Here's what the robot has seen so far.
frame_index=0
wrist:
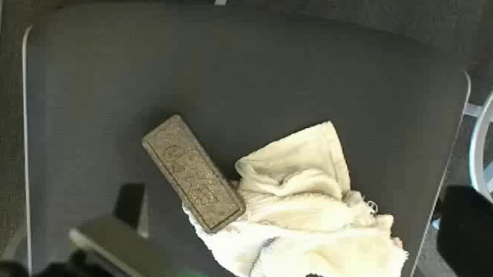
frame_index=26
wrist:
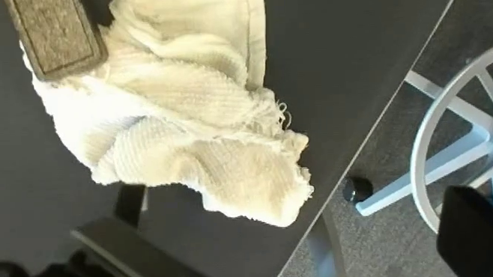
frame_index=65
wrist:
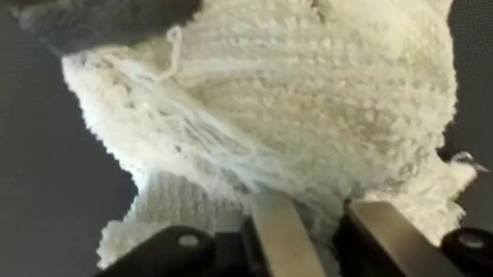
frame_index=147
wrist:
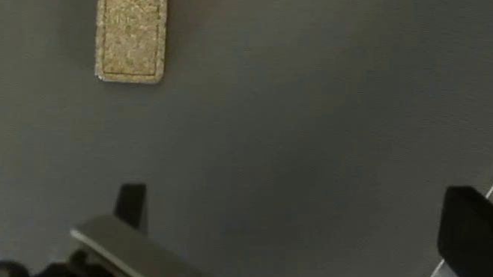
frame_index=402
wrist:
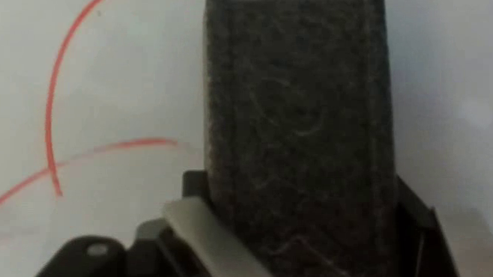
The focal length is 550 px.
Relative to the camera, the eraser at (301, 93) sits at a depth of 14.2 cm.
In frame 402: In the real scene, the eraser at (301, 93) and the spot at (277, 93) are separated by 0.6 cm, point to point.
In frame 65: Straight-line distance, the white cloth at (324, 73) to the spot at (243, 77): 2.4 cm.
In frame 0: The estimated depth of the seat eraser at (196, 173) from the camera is 59.0 cm.
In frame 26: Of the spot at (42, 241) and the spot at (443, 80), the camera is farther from the spot at (443, 80).
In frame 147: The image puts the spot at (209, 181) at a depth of 45.4 cm.
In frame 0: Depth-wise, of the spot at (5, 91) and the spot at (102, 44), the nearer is the spot at (102, 44).
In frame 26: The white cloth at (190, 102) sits 44.2 cm from the camera.
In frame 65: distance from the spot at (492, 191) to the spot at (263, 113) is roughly 17.3 cm
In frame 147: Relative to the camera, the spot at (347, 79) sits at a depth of 43.4 cm.
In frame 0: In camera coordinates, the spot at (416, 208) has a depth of 67.4 cm.
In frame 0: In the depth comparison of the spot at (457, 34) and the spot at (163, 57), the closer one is the spot at (163, 57).
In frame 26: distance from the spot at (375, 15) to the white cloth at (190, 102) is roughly 16.7 cm
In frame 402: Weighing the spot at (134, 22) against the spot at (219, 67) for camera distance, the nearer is the spot at (219, 67).
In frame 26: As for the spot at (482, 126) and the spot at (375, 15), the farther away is the spot at (482, 126).
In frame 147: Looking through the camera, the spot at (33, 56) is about 40.9 cm away.
